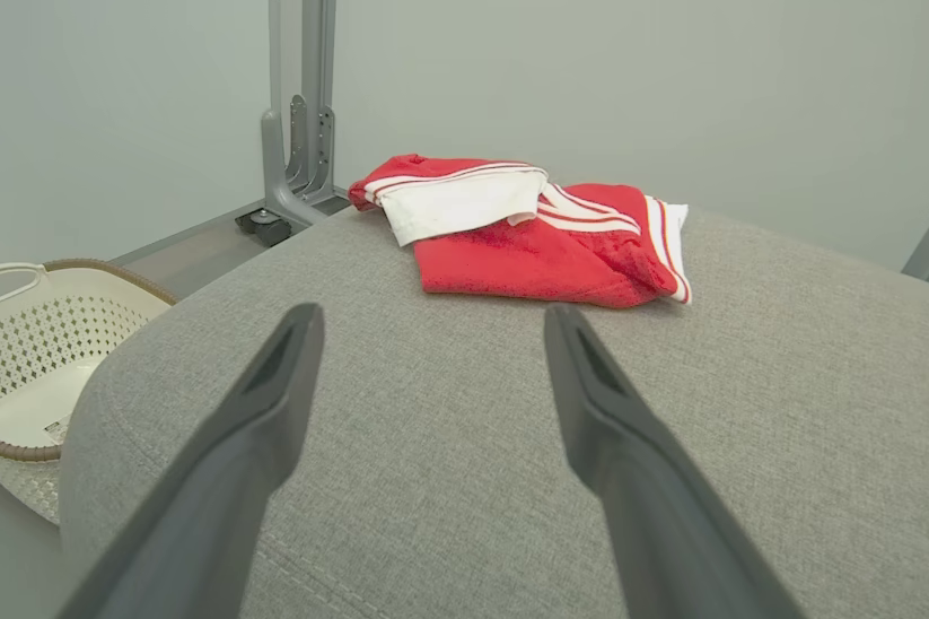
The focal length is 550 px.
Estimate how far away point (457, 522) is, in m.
0.23
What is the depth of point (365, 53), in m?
1.00
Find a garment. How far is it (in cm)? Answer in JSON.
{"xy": [518, 237], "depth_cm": 36.5}
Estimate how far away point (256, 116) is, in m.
0.97
